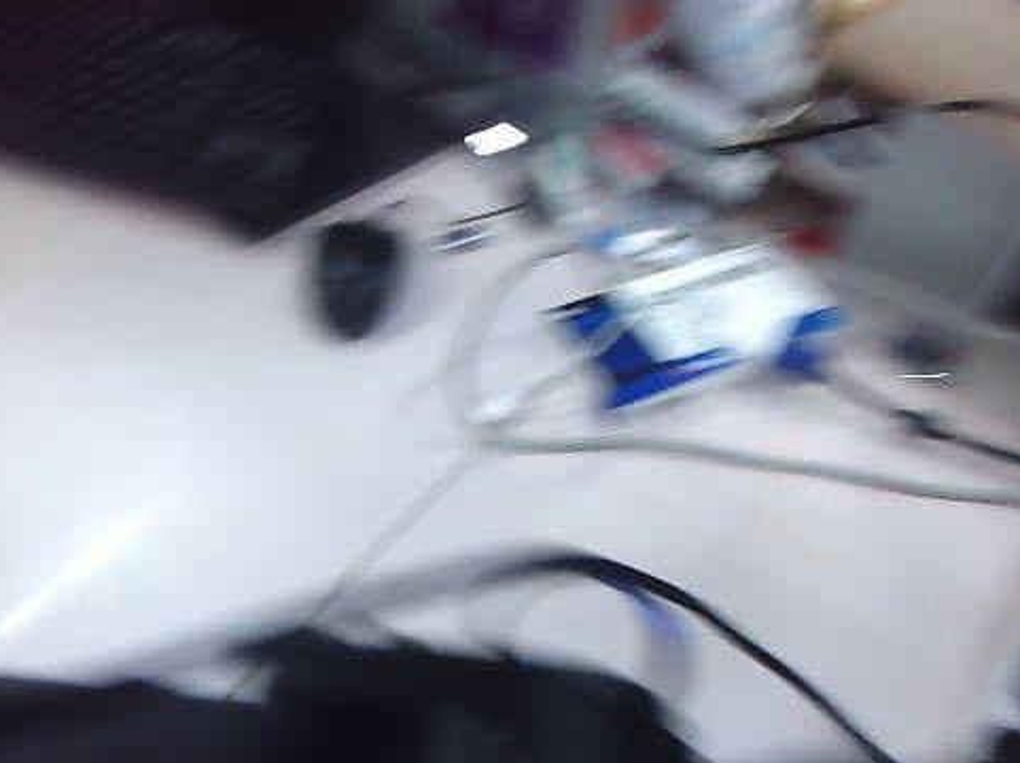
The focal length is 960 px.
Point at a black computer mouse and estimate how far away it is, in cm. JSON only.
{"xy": [359, 270], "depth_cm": 62.6}
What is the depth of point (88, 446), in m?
0.56
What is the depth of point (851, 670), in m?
0.54
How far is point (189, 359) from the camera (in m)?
0.61
